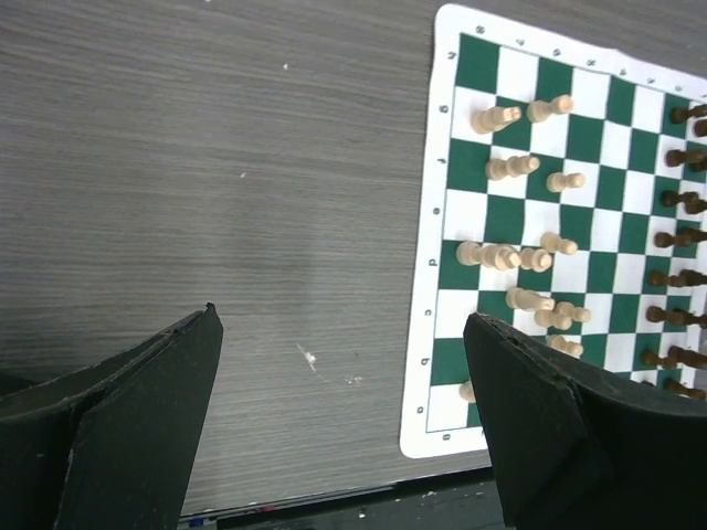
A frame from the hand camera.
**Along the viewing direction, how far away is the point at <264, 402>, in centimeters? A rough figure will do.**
28 cm

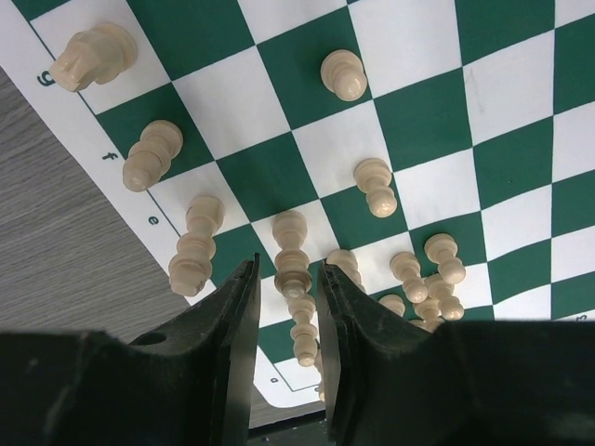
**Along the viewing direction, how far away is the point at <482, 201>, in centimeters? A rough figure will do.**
18 cm

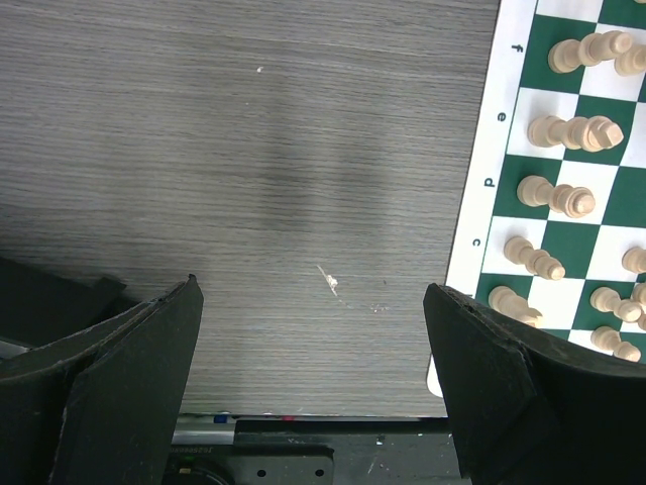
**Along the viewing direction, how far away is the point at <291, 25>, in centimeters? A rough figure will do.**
20 cm

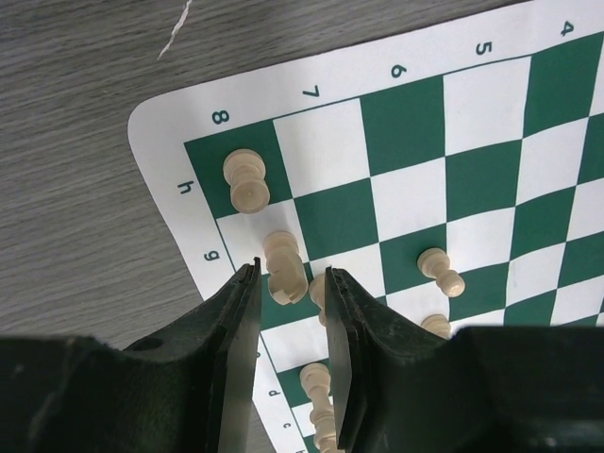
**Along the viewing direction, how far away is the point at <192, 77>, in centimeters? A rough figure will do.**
14 cm

